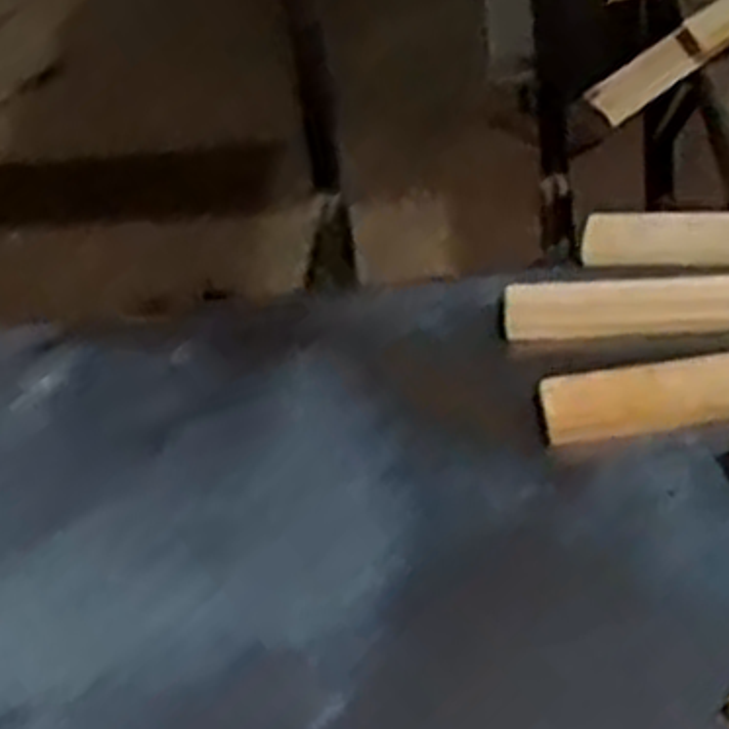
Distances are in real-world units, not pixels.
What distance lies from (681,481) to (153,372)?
0.435m

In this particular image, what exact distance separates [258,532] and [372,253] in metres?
1.459

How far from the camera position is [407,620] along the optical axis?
92.9cm

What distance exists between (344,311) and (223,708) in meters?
0.392

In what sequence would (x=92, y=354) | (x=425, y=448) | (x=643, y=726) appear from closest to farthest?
1. (x=643, y=726)
2. (x=425, y=448)
3. (x=92, y=354)

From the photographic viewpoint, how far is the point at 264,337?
119.5 centimetres

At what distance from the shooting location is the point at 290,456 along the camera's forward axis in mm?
1069

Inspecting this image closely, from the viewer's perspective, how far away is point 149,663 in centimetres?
92.7

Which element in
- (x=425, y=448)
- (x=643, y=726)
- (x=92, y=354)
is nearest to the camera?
(x=643, y=726)

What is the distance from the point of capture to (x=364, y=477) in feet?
3.409

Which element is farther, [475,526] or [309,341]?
[309,341]

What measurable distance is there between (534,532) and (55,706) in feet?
1.039

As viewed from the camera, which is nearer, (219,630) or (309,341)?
(219,630)

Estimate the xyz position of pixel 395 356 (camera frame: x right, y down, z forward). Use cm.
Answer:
(2.4, -0.6, 112.1)

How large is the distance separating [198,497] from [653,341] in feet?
1.163

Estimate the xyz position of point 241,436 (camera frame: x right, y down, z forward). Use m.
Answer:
(-0.090, 0.052, 1.095)

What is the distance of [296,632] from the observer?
932 mm

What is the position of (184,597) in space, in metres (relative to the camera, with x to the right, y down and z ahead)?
(-0.115, 0.149, 0.975)

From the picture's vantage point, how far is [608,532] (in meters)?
0.962

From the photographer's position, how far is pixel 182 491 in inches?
41.74

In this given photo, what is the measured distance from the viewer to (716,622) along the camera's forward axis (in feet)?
2.867

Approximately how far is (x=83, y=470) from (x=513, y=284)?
354 millimetres

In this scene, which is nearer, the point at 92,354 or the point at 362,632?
the point at 362,632
